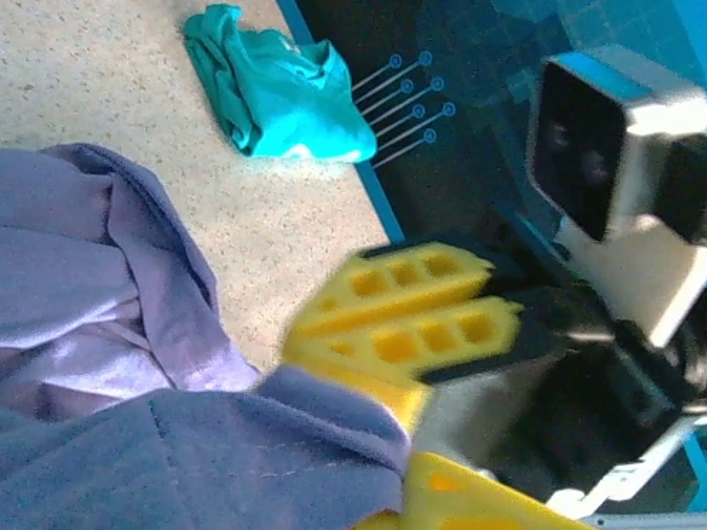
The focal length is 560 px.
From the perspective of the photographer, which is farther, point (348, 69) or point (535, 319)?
point (348, 69)

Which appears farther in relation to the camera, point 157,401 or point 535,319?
point 535,319

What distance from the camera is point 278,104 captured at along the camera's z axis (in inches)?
21.65

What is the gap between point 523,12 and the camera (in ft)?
2.159

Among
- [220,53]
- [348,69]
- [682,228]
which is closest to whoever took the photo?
[682,228]

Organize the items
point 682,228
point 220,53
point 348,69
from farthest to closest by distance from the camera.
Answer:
point 348,69 → point 220,53 → point 682,228

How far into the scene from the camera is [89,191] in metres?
0.352

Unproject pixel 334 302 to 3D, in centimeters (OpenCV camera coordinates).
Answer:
(-0.5, 1.1, 15.9)

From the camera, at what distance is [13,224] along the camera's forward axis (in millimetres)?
308

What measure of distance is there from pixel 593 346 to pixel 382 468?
0.311 ft

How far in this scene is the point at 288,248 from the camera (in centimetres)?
56.2

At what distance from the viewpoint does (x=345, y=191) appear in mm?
692

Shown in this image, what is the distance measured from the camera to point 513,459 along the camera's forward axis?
0.544 ft

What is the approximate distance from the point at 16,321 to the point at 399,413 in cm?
22.0

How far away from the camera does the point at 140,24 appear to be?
51.5 cm

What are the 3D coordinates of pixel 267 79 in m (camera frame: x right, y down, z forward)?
(-0.084, -0.182, 0.555)

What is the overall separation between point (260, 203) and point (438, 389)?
44.3 cm

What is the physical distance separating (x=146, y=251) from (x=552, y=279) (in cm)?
27.2

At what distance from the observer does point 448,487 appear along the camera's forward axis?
77 mm

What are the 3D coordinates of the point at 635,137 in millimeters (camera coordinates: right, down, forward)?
(65, -30, 125)

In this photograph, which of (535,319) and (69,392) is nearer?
(535,319)

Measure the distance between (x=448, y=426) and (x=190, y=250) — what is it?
252 mm

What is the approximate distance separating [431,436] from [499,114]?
0.623 m
